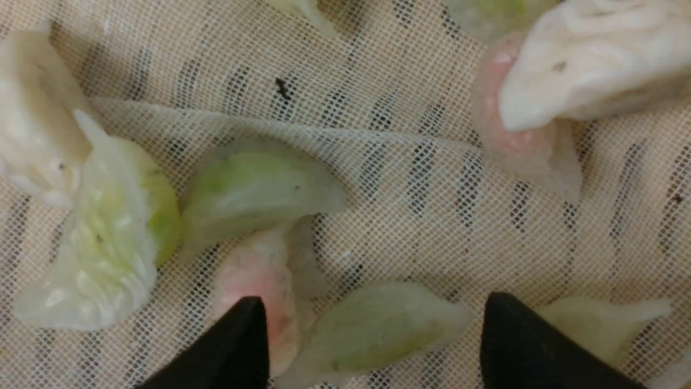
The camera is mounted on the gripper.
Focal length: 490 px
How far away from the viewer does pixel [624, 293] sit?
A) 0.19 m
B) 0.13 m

B) 0.13 m

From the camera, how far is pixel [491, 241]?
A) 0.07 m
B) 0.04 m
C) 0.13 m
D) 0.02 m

C) 0.13 m

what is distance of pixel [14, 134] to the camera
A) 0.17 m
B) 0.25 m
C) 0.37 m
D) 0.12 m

D) 0.12 m

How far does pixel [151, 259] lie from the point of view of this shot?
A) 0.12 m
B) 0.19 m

A) 0.12 m

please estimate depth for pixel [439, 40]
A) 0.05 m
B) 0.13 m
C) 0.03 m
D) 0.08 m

B) 0.13 m

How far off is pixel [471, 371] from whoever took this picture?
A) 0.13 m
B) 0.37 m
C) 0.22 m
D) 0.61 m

A) 0.13 m

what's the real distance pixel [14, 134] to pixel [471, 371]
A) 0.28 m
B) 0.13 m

B) 0.13 m

